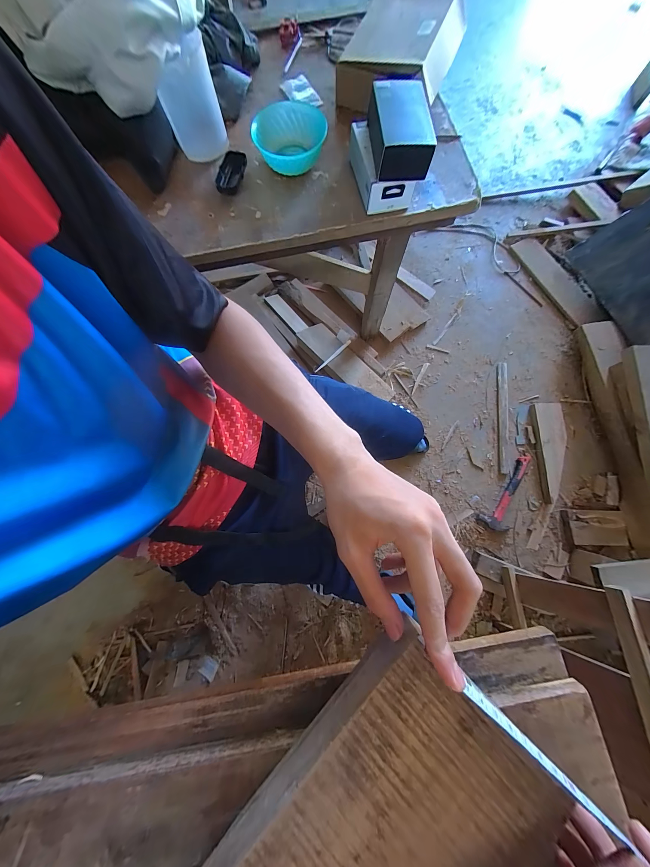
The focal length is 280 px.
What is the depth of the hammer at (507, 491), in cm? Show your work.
Edge pixels: (531, 459), (482, 526)
Actual size across the line of sight ≈ 33.1 cm
Size in the image = √((531 - 482)² + (526 - 459)²) = 83 px
Distance from the camera = focal length · actual size / size in the image = 280 · 33.1 / 83 = 111.7 cm
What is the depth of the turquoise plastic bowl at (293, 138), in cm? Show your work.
Edge pixels: (250, 133), (327, 133)
Actual size across the line of sight ≈ 18.1 cm
Size in the image = 327 - 250 = 77 px
Distance from the camera = focal length · actual size / size in the image = 280 · 18.1 / 77 = 65.8 cm
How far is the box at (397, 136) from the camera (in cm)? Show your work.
Edge pixels: (393, 79), (410, 181)
Actual size across the line of sight ≈ 20.8 cm
Size in the image = √((410 - 393)² + (181 - 79)²) = 103 px
Distance from the camera = focal length · actual size / size in the image = 280 · 20.8 / 103 = 56.5 cm
